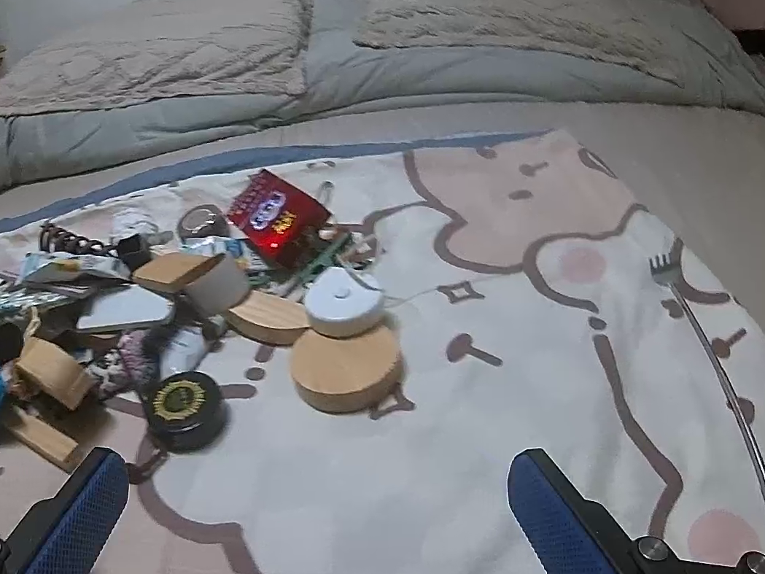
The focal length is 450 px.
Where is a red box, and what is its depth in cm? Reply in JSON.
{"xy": [278, 217], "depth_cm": 33.9}
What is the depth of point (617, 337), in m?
0.251
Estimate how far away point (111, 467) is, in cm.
9.7
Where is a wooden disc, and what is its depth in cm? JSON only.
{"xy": [343, 375], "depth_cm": 25.3}
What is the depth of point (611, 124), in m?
0.561
